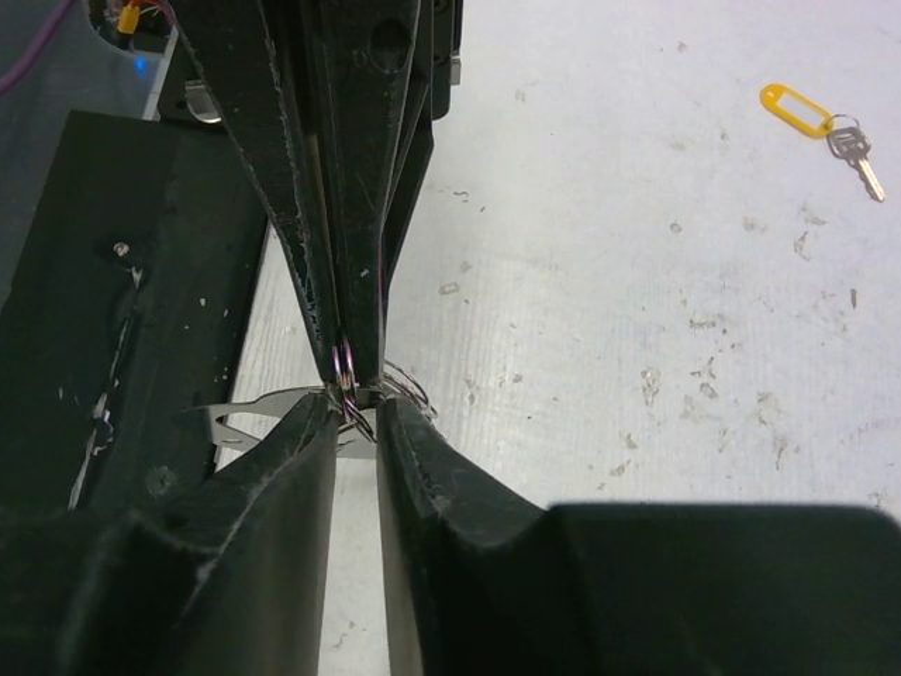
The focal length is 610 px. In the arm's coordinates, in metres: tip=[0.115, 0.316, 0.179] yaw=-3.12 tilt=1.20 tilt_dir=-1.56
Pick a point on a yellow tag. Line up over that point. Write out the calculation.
Yellow tag: pixel (786, 104)
Spot straight below the gripper: (351, 481)
Error right in the image ≈ 0.283 m
Error up in the image ≈ 0.239 m
Image right, in the arm's axes = (cos(yaw), sin(yaw)) = (cos(-3.12), sin(-3.12)) = (-1.000, -0.022)
Image up, in the arm's axes = (-sin(yaw), cos(yaw)) = (0.022, -1.000)
Move = error right × image right + error up × image up = 0.283 × (-1.000, -0.022) + 0.239 × (0.022, -1.000) = (-0.278, -0.245) m
Target = tip + move = (0.115, 0.316) + (-0.278, -0.245) = (-0.163, 0.071) m
Distance to move = √((-0.278)² + (-0.245)²) = 0.371 m
Already lined up (within 0.02 m)? 0.371 ≥ 0.02, so no
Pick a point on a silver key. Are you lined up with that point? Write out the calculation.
Silver key: pixel (849, 141)
Spot straight below the gripper: (351, 481)
Error right in the image ≈ 0.319 m
Error up in the image ≈ 0.211 m
Image right, in the arm's axes = (cos(yaw), sin(yaw)) = (cos(-3.12), sin(-3.12)) = (-1.000, -0.022)
Image up, in the arm's axes = (-sin(yaw), cos(yaw)) = (0.022, -1.000)
Move = error right × image right + error up × image up = 0.319 × (-1.000, -0.022) + 0.211 × (0.022, -1.000) = (-0.314, -0.218) m
Target = tip + move = (0.115, 0.316) + (-0.314, -0.218) = (-0.199, 0.098) m
Distance to move = √((-0.314)² + (-0.218)²) = 0.382 m
Lined up (within 0.02 m)? 0.382 ≥ 0.02, so no
